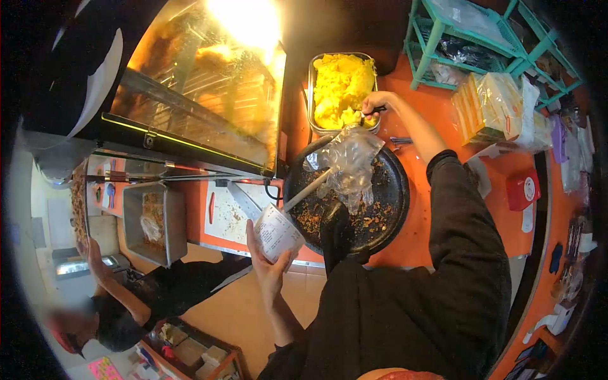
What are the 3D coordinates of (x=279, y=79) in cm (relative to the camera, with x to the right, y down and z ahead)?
(-8.0, -33.5, 48.3)

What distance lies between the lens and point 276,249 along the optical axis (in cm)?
34.4

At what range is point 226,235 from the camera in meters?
0.656

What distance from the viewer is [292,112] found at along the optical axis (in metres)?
0.610

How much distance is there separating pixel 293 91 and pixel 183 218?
0.667 metres

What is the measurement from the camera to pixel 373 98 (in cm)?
44.2

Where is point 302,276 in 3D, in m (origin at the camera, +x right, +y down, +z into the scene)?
(-0.037, 0.610, 1.414)

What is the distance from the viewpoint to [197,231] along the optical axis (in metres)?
0.694

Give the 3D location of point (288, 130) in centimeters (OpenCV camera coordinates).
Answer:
(-6.2, -21.8, 61.8)

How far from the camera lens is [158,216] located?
0.744 metres

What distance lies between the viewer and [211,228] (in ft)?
2.214

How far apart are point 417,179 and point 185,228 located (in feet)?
2.899

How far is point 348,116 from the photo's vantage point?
1.664ft

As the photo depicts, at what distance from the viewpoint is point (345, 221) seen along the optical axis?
53.3cm
